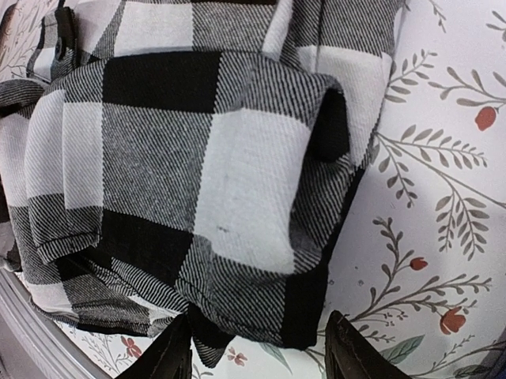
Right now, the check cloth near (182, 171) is 6 centimetres from the gripper tips.
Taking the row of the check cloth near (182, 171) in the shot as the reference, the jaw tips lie below it.
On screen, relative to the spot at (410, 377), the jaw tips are higher.
